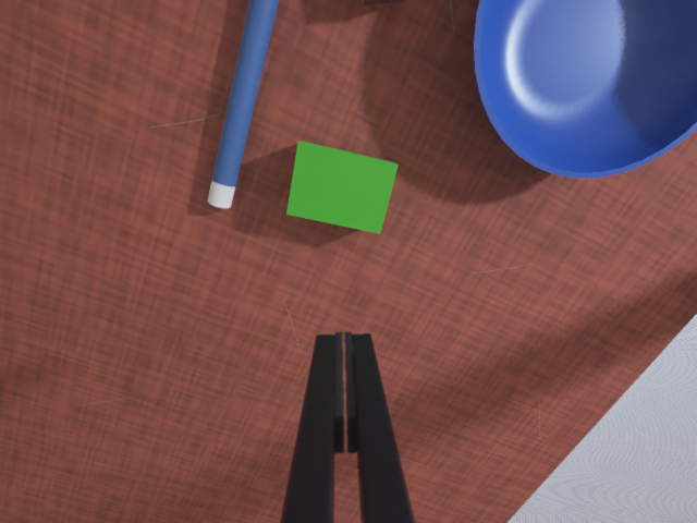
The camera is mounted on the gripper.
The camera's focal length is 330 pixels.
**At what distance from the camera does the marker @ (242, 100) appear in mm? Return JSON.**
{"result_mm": 185}

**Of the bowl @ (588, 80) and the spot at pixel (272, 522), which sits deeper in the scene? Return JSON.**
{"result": "spot at pixel (272, 522)"}

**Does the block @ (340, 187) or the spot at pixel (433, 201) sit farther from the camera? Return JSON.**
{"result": "spot at pixel (433, 201)"}

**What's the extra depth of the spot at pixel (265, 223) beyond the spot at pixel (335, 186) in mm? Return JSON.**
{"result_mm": 34}

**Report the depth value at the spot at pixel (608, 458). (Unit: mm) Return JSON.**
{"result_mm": 1420}

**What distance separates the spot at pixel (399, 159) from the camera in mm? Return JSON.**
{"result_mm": 211}

